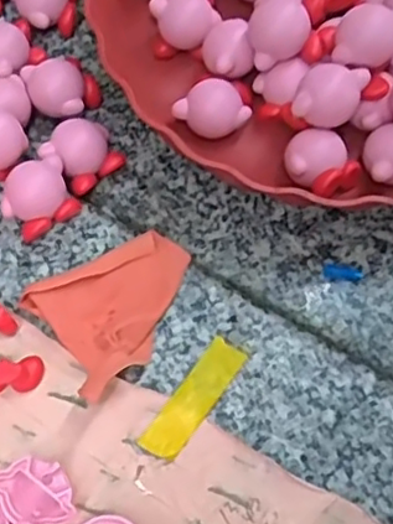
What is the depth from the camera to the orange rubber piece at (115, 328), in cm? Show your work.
Opposite edges: (58, 340), (190, 255)
Physical size parallel to the image plane ~ 7.1 cm
Size in pixels = sqrt((190 - 58)**2 + (340 - 255)**2) = 157 px
Focal length ~ 740 px
Depth = focal length * physical size / size in pixels = 740 * 7.1 / 157 = 33.5 cm
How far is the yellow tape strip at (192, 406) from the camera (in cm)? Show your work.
Opposite edges: (233, 346), (151, 455)
Physical size parallel to the image plane ~ 6.1 cm
Size in pixels = sqrt((233 - 151)**2 + (455 - 346)**2) = 136 px
Depth = focal length * physical size / size in pixels = 740 * 6.1 / 136 = 33.2 cm
